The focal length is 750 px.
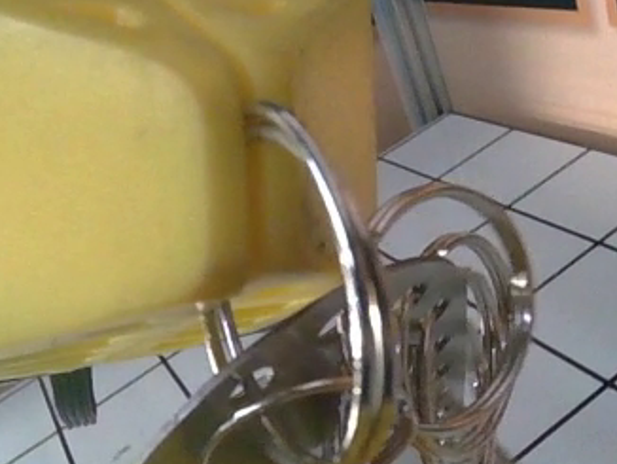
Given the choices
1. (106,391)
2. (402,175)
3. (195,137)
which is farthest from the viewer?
(402,175)

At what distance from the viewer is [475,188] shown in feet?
2.201

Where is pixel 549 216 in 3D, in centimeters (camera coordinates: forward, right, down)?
(59.4, 19.3, -1.2)

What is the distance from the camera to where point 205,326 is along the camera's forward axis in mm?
57

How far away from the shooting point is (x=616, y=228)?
21.66 inches

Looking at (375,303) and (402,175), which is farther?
(402,175)

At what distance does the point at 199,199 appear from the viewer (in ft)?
0.154

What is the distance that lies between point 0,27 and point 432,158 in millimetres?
715

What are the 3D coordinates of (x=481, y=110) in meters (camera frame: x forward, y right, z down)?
(0.809, 0.187, -0.129)

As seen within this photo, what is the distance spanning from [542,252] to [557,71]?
0.204 m

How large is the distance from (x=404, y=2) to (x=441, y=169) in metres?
0.198

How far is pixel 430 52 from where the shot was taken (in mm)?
826

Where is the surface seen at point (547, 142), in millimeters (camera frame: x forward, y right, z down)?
(687, 220, -81)

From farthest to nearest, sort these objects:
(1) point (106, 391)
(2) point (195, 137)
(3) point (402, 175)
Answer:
1. (3) point (402, 175)
2. (1) point (106, 391)
3. (2) point (195, 137)

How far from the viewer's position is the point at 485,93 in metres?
0.786

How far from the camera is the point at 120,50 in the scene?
0.047 metres

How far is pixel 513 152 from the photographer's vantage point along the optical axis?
0.698m

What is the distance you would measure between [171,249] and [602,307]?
0.485 m

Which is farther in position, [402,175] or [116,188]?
[402,175]

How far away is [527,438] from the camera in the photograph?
0.421 meters

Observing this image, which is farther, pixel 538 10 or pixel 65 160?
pixel 538 10
